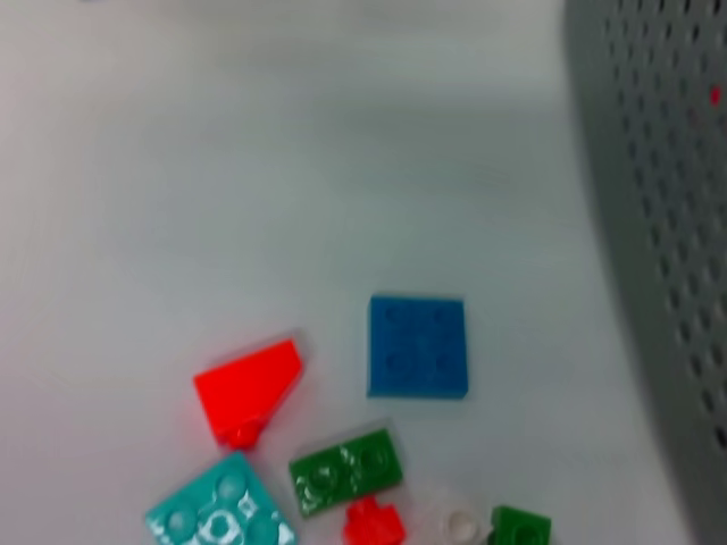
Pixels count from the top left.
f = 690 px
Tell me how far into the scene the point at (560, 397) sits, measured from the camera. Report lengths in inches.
8.7 in
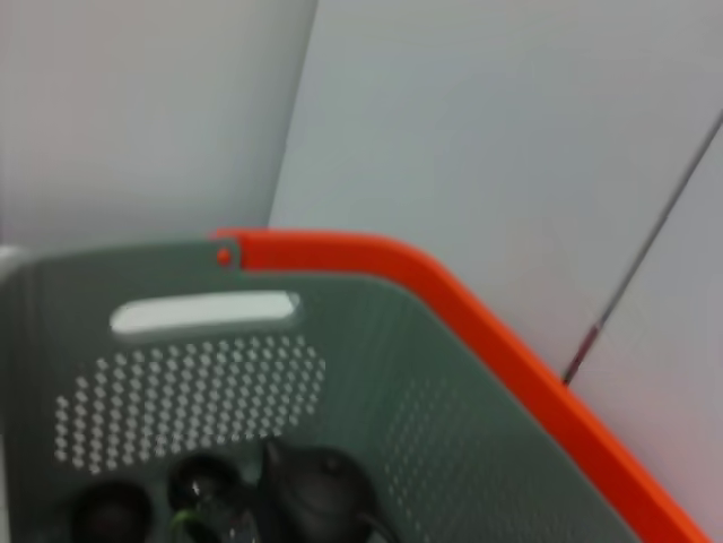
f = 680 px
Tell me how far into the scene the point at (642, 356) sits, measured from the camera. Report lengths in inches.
15.8 in
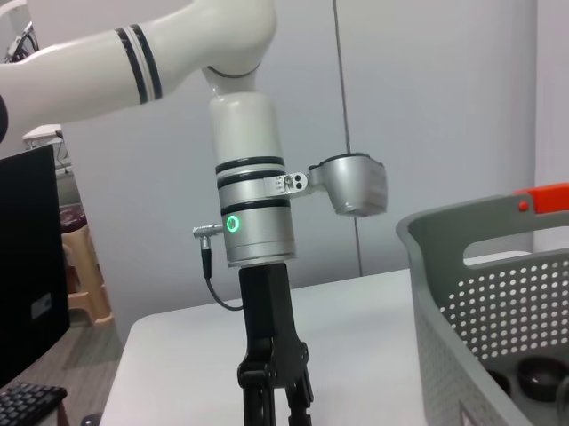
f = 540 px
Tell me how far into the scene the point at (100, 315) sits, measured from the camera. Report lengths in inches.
91.4 in
